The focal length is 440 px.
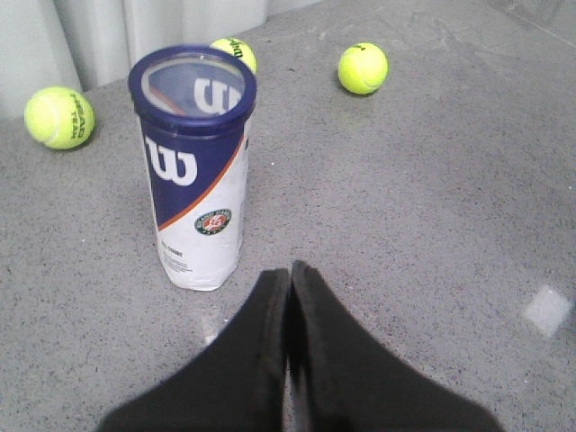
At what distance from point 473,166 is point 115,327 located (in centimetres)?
45.4

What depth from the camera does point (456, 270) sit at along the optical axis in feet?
1.526

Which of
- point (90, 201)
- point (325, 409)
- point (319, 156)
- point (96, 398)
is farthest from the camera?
point (319, 156)

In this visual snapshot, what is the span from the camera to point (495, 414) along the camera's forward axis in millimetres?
378

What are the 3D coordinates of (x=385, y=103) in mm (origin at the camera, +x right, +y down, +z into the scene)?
(137, -132, 626)

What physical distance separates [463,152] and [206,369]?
57.1 centimetres

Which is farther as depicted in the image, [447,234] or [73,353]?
[447,234]

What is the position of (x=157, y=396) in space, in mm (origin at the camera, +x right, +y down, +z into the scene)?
(-18, 28, 62)

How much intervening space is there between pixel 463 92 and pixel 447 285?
340 millimetres

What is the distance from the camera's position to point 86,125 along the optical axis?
481mm

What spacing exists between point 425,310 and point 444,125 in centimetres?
28.6

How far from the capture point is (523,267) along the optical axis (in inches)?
18.82

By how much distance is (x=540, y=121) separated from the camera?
2.102ft

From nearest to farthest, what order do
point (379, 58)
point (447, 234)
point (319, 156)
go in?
1. point (447, 234)
2. point (319, 156)
3. point (379, 58)

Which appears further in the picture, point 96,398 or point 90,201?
point 90,201

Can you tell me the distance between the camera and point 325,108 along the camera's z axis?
1.978 ft

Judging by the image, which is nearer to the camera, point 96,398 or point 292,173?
point 96,398

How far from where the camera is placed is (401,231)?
488mm

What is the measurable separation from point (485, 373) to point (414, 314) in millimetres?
77

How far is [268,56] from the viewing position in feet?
2.171

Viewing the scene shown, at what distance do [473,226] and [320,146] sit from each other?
0.203 meters

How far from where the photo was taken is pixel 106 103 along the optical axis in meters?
0.554

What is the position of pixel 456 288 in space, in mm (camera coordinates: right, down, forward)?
(171, 94, 452)
